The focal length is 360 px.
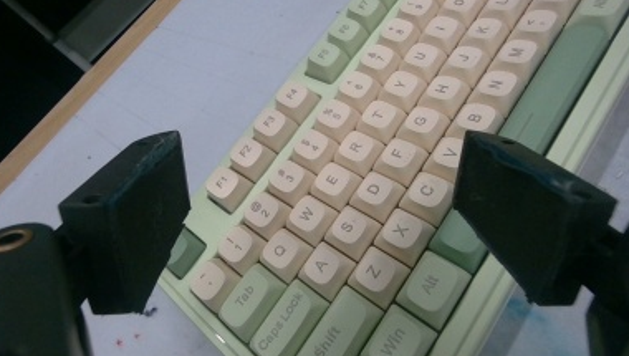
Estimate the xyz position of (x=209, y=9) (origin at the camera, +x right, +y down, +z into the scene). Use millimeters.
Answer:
(-101, -163, 341)

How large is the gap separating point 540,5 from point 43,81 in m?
1.69

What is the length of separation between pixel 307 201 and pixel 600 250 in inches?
4.15

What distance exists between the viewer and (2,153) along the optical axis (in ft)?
4.54

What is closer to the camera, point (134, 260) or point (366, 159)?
point (134, 260)

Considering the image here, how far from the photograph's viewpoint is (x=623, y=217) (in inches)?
5.42

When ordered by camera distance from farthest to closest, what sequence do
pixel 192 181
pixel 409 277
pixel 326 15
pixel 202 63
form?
1. pixel 202 63
2. pixel 326 15
3. pixel 192 181
4. pixel 409 277

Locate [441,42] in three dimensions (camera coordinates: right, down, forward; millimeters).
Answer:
(61, -66, 175)

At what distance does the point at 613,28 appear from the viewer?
154 mm

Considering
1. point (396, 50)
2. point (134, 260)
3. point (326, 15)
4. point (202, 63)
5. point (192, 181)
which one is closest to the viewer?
point (134, 260)

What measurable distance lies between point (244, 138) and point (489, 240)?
0.12m

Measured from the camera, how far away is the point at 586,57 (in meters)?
0.15

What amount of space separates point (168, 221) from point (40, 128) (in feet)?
1.30

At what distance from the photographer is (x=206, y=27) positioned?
0.33 m

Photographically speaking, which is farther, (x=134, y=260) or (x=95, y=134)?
(x=95, y=134)

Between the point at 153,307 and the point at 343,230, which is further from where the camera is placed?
the point at 153,307

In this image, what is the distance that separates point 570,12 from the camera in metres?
0.16

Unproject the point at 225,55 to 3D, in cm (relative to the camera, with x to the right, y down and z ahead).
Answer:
(-7.3, -10.1, 29.2)

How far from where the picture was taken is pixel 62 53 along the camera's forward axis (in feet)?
4.40

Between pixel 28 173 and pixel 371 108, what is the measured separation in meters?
0.32

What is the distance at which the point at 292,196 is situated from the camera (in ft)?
0.53

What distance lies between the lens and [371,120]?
166 millimetres

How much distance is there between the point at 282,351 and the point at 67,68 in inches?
65.27
